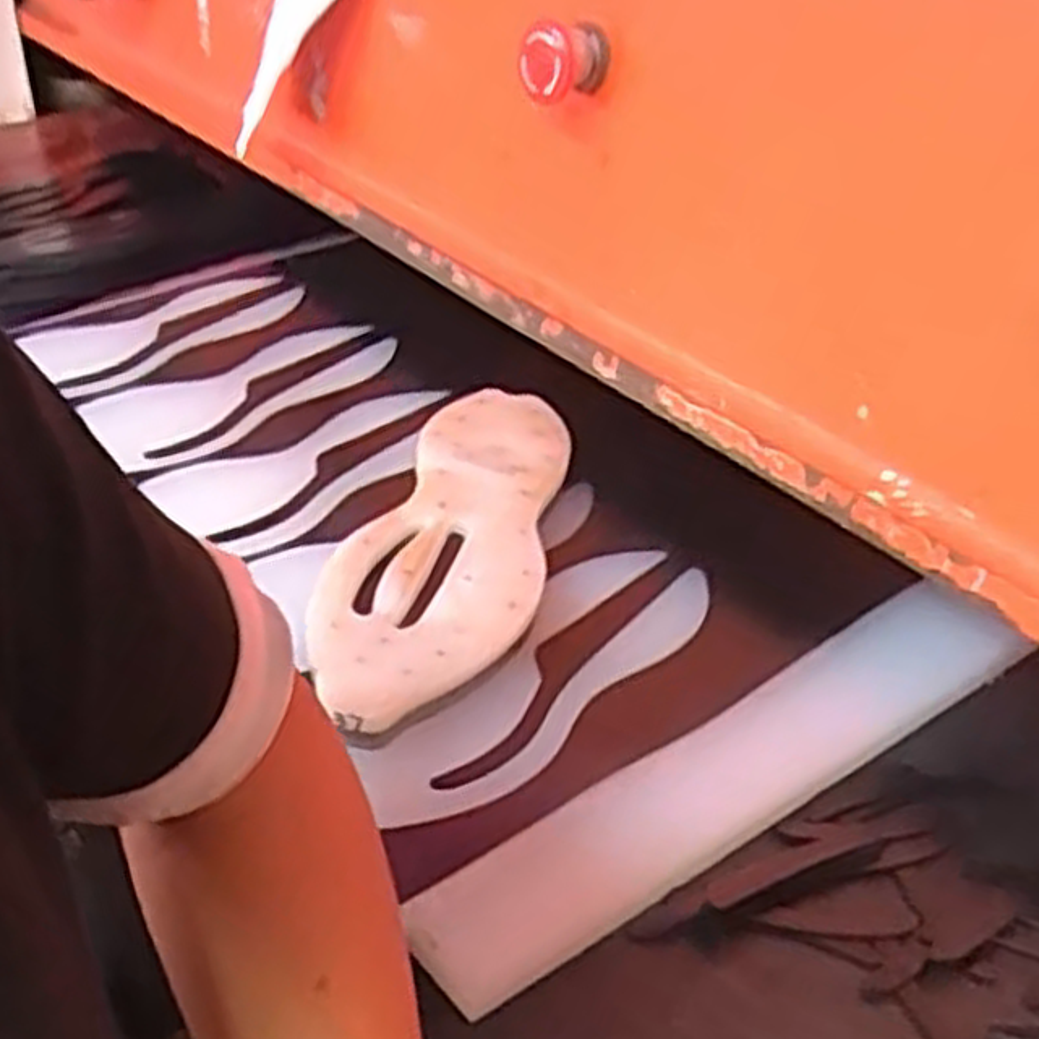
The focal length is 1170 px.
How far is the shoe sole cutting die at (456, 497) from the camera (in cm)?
59.4
